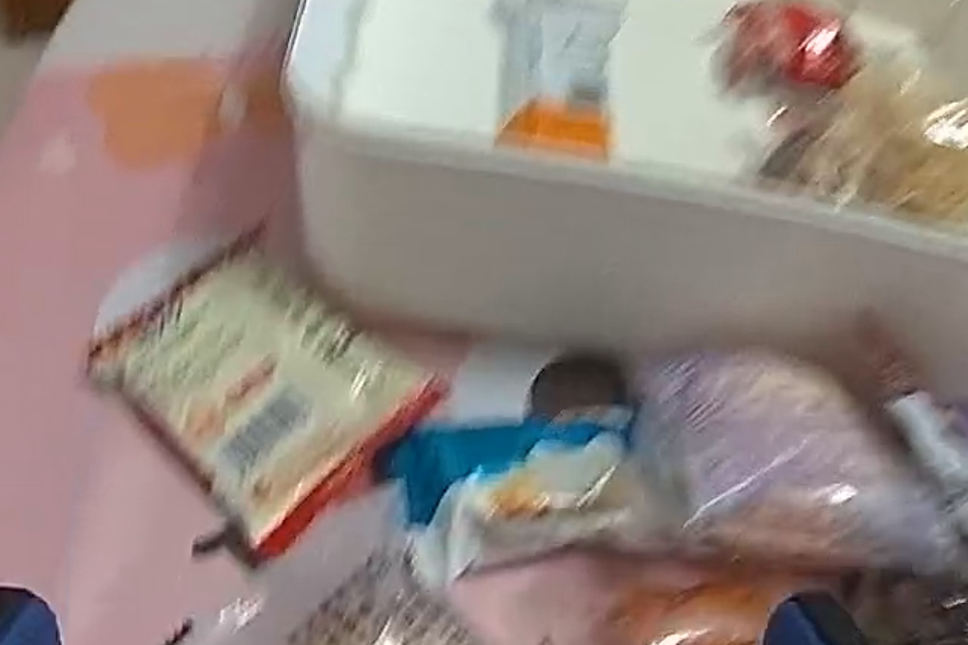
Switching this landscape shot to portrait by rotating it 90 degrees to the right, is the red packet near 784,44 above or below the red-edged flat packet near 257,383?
Below
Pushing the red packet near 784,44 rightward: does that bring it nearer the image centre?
No
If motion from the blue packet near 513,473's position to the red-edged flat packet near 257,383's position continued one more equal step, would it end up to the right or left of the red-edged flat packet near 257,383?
Left
